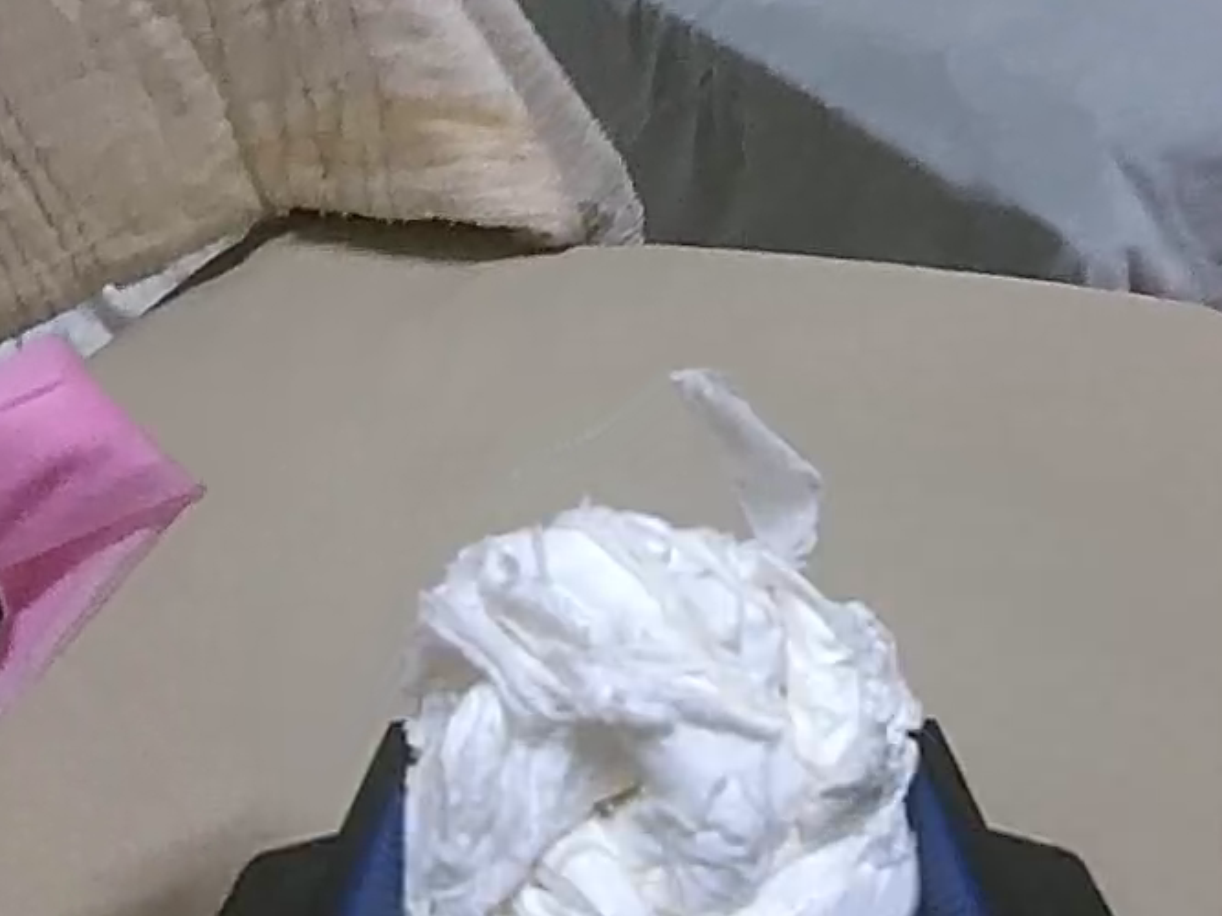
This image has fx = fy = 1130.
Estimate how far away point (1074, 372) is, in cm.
40.2
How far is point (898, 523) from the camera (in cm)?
36.6
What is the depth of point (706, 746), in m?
0.100
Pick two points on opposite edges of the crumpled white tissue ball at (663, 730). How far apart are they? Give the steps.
True size ≈ 5.1 cm
Opposite edges: (405, 727), (916, 733)
Size in the image = sqrt((916 - 405)^2 + (733 - 727)^2) = 511 px
